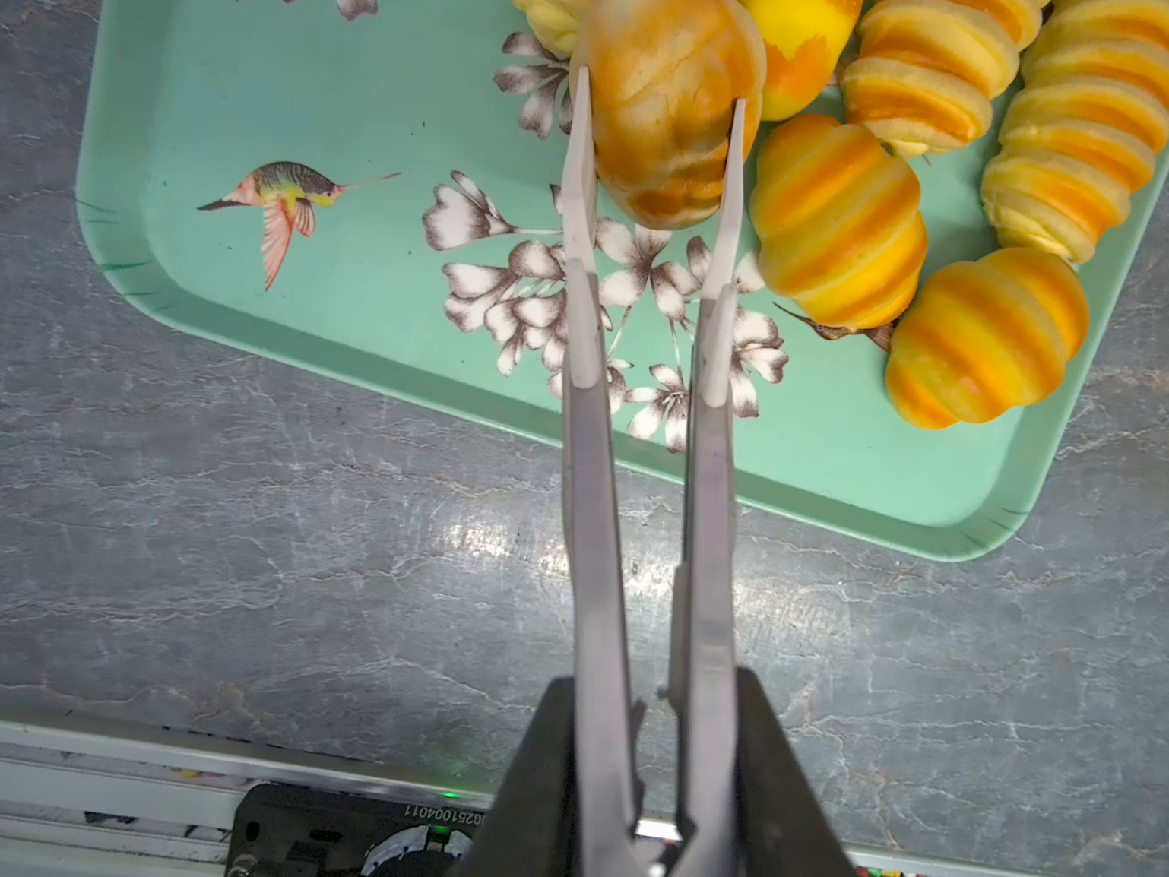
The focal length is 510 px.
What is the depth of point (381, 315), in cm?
23.2
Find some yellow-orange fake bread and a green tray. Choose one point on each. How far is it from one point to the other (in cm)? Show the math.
Yellow-orange fake bread: pixel (993, 327), depth ≈ 21.3 cm
Green tray: pixel (243, 83), depth ≈ 21.2 cm
Gap in the image plane ≈ 32.5 cm
Depth gap = 21.3 - 21.2 = 0.1 cm
Total distance = √(gap in the image plane² + depth gap²) = √(32.5² + 0.1²) = 32.5 cm
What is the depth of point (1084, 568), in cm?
29.7
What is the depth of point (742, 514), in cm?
26.9
